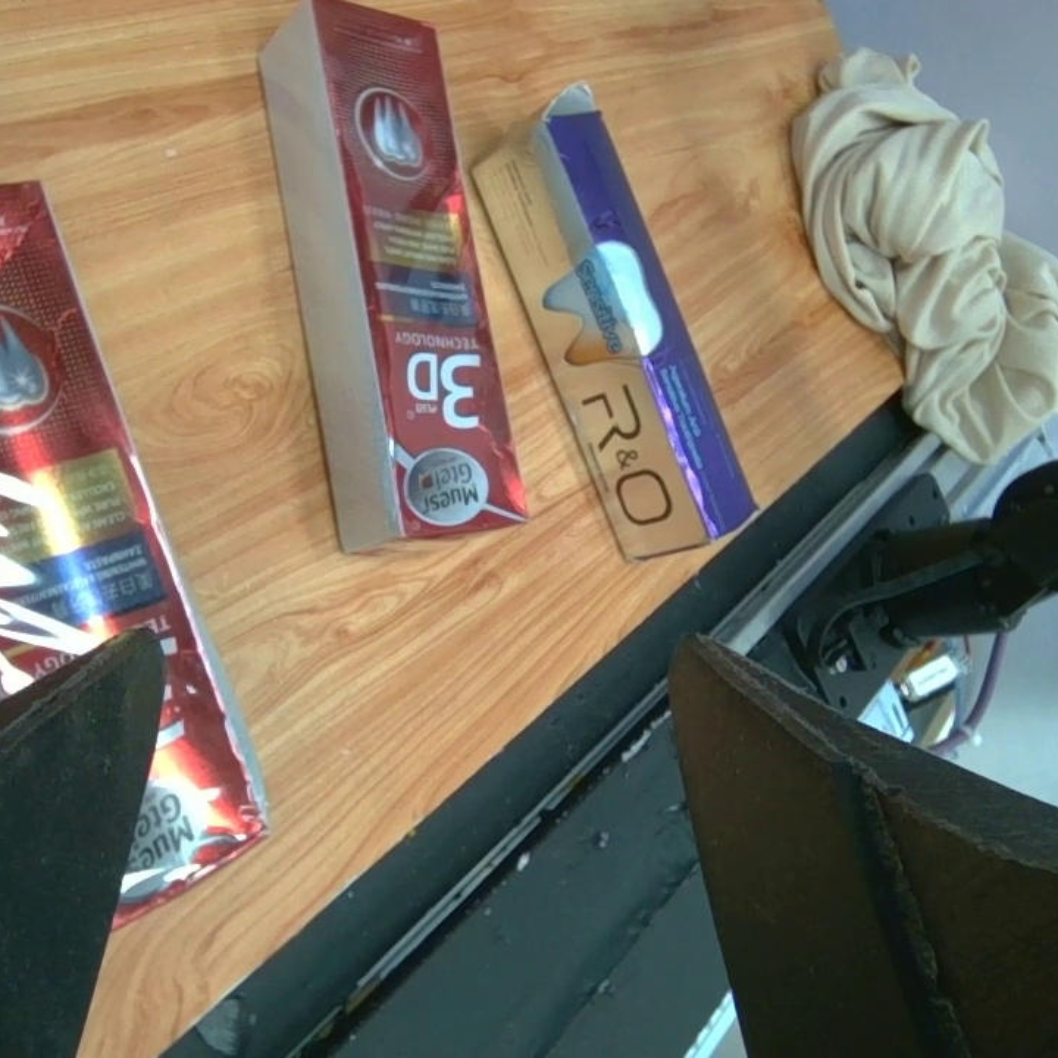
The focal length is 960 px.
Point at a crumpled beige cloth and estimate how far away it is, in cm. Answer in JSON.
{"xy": [935, 243], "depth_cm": 54.8}
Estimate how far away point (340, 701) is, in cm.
33.3
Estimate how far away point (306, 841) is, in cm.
31.6
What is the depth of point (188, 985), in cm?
28.6
